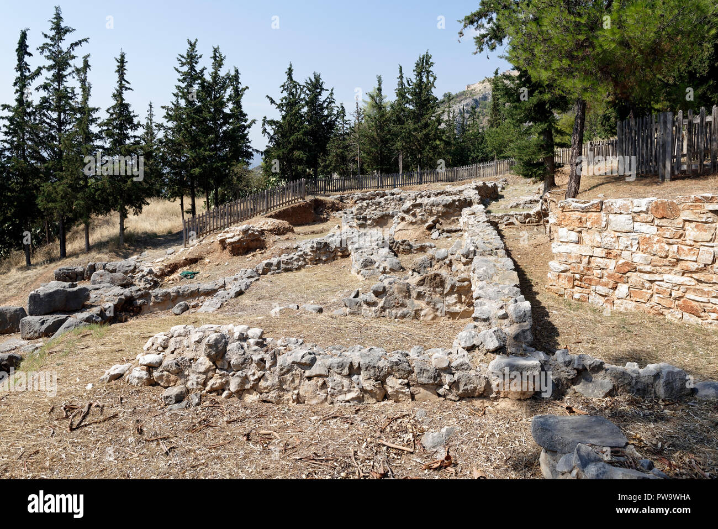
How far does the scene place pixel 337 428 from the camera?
406cm

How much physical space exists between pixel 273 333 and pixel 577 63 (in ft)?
39.8

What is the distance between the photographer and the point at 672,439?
11.3 ft

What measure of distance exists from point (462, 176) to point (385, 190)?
7.87 meters

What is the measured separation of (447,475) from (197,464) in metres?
2.20

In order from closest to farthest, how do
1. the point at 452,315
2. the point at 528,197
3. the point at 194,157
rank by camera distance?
1. the point at 452,315
2. the point at 528,197
3. the point at 194,157

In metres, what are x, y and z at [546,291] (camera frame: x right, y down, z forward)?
(3.76, 0.54, 8.07)

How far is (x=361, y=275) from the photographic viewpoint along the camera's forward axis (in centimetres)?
1088

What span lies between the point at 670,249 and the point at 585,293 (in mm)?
1588

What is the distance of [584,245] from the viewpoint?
7.46 metres

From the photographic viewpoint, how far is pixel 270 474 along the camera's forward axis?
346cm

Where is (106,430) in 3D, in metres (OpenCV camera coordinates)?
(-2.58, 1.70, 4.11)

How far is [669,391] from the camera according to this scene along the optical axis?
163 inches

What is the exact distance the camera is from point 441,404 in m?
4.44

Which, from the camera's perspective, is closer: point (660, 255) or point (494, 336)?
point (494, 336)

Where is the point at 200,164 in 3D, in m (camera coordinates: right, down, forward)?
(-9.51, -5.99, 24.09)

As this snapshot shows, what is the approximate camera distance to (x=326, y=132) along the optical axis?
31.7m

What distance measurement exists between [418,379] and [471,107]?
6557cm

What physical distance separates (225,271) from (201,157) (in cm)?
1195

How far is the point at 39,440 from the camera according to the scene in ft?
13.0
